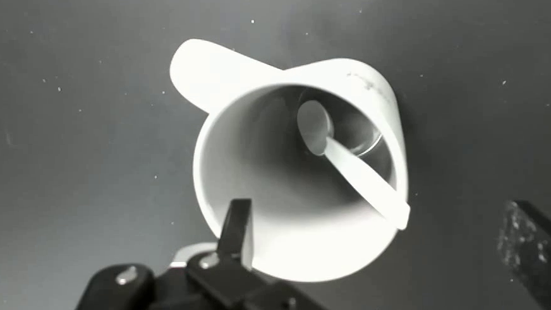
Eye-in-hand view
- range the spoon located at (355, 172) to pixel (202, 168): 6.6 centimetres
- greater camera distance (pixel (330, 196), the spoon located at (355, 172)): pixel (330, 196)
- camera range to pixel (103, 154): 35.8 centimetres
